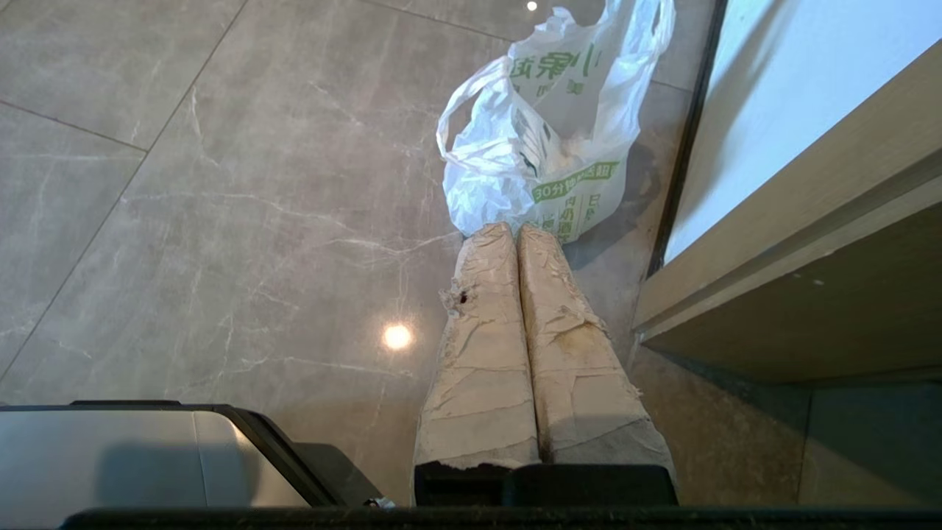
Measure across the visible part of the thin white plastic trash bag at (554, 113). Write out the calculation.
True span ≈ 20.7 cm
Opposite edges: (461, 84), (635, 138)
Span in pixels = √((635 − 461)² + (138 − 84)²) = 182 px
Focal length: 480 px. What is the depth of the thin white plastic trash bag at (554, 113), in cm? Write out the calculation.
Distance = focal length × true span ÷ span in pixels = 480 × 20.7 ÷ 182 = 54.6 cm
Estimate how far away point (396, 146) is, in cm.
79.1
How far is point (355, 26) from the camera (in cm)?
87.1
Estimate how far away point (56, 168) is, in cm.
77.8
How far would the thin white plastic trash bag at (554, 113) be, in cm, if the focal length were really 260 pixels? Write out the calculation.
Distance = focal length × true span ÷ span in pixels = 260 × 20.7 ÷ 182 = 29.6 cm
